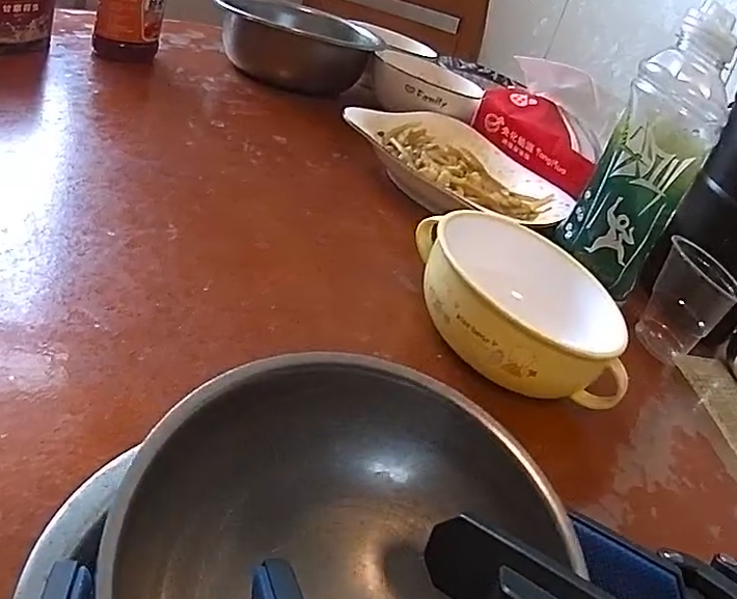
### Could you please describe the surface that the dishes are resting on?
A shiny reddish-brown tabletop

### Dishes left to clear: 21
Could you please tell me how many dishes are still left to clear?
21 dishes

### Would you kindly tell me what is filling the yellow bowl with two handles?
Nothing; the yellow bowl is empty.

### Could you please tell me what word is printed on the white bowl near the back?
Family

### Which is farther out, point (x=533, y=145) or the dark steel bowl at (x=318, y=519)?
point (x=533, y=145)

